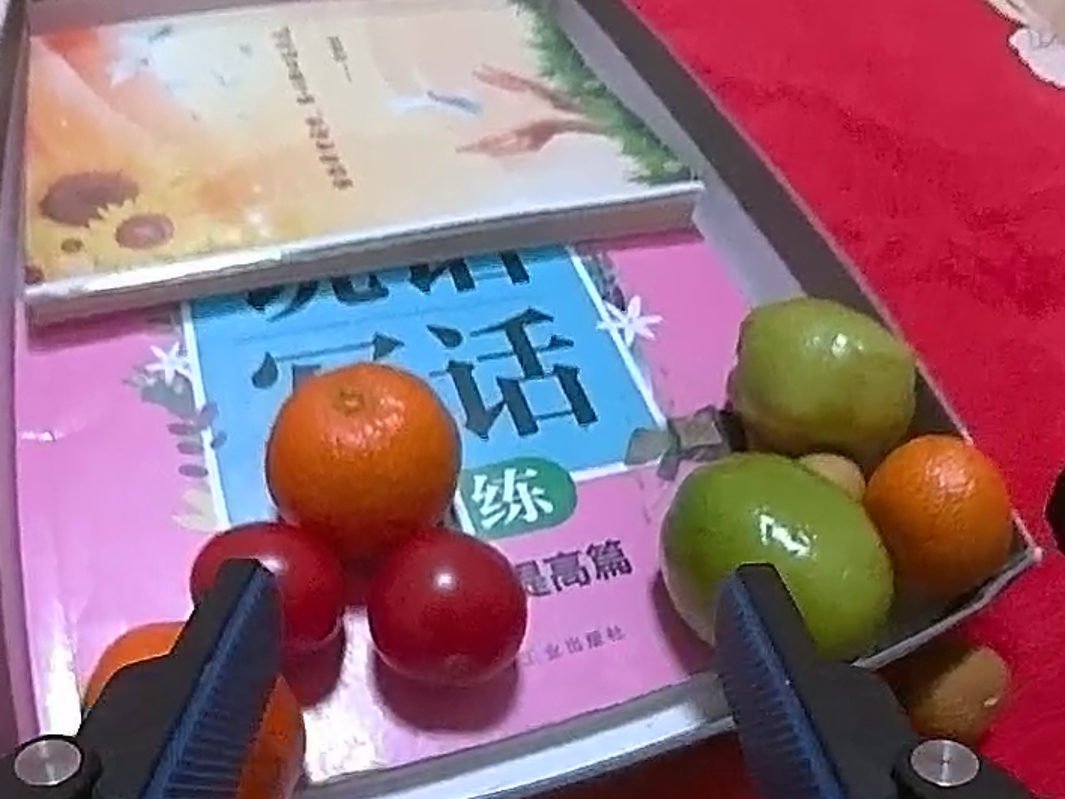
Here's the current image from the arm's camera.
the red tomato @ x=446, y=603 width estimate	30 mm
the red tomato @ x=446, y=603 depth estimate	168 mm
